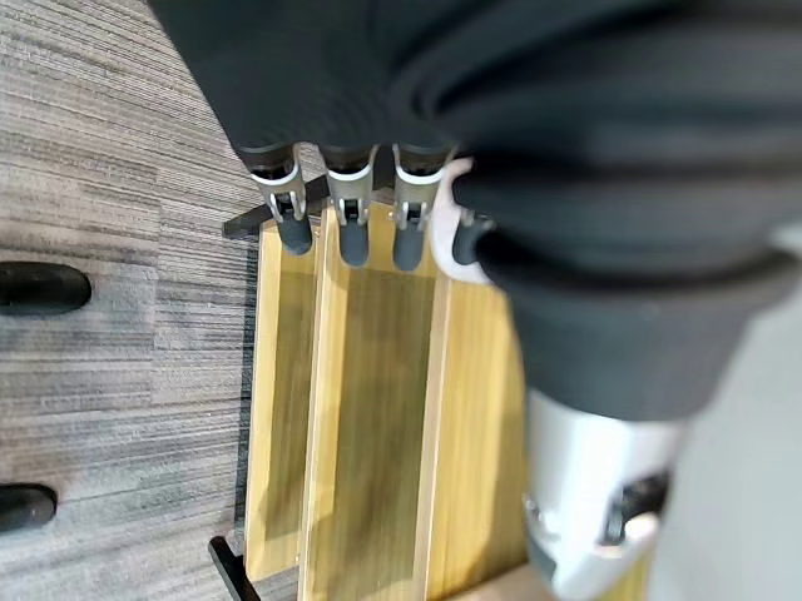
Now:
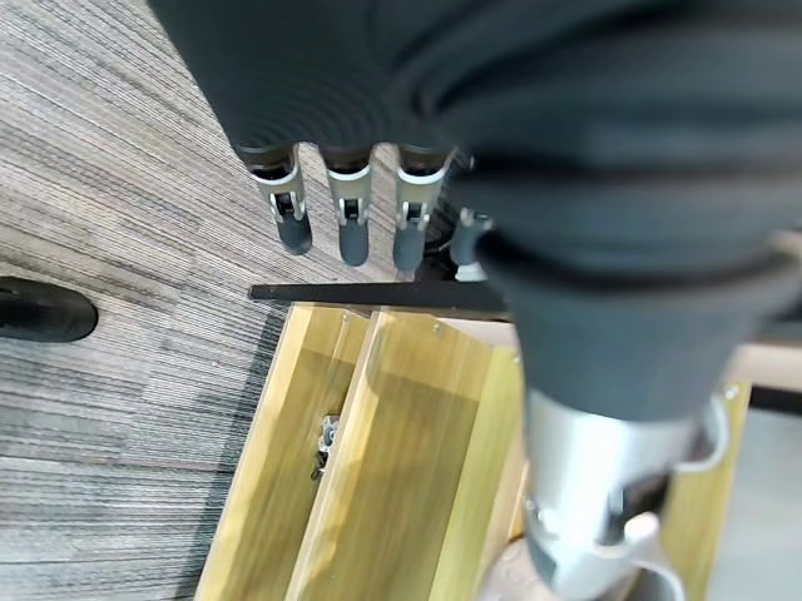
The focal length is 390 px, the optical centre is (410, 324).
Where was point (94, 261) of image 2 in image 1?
[71, 230]
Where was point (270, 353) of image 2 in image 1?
[260, 288]
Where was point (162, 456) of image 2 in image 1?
[189, 392]
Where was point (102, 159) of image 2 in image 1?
[46, 131]
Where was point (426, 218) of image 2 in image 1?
on the gripper
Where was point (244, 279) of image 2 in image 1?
[215, 219]
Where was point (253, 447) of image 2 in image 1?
[261, 372]
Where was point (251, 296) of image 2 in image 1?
[225, 234]
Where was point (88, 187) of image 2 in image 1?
[42, 161]
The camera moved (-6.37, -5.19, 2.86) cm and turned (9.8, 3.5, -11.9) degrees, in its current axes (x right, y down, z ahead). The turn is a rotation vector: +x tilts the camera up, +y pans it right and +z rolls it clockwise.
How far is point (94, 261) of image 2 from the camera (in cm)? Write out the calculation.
Match in image 1: (71, 230)
Lens distortion: small
With the camera's turn undone = (71, 230) rotated by (-9.8, -3.5, 11.9) degrees = (63, 224)
Parallax in y = 224 - 261 = -37 px
Pixels from centre = 224 - 324 = -100 px
Depth = (focal length × move down - pixels from centre × move ahead) / parallax = (390 × (-5.19) - (-100) × 2.86) / (-37) = (-2024.1 - (-286)) / (-37) = -1738.1 / (-37) = 47.0 cm
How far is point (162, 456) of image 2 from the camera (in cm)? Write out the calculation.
Match in image 1: (189, 392)
Lens distortion: small
With the camera's turn undone = (189, 392) rotated by (-9.8, -3.5, 11.9) degrees = (130, 413)
Parallax in y = 413 - 456 = -43 px
Pixels from centre = 413 - 324 = 89 px
Depth = (focal length × move down - pixels from centre × move ahead) / parallax = (390 × (-5.19) - 89 × 2.86) / (-43) = (-2024.1 - 254.54) / (-43) = -2278.64 / (-43) = 53.0 cm
